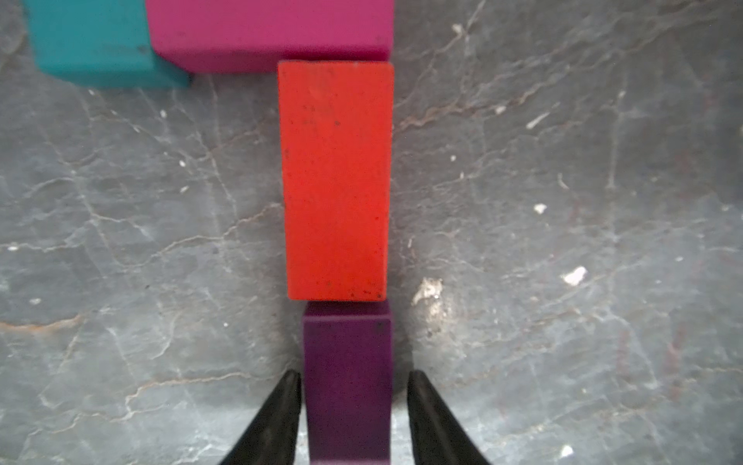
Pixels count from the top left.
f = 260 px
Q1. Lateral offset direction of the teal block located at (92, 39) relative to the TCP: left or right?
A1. Left.

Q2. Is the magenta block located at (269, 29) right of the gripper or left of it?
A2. Left.

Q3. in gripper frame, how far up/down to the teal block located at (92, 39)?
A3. 9.9cm up.

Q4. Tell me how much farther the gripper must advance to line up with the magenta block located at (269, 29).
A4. 1.4cm.

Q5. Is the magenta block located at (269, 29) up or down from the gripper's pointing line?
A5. Up.

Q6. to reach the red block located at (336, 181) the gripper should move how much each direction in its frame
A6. 0.7cm left; 6.8cm up; 0.6cm forward.

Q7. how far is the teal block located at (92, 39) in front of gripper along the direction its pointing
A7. 1.4cm.

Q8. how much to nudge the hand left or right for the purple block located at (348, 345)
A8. 0.4cm left.

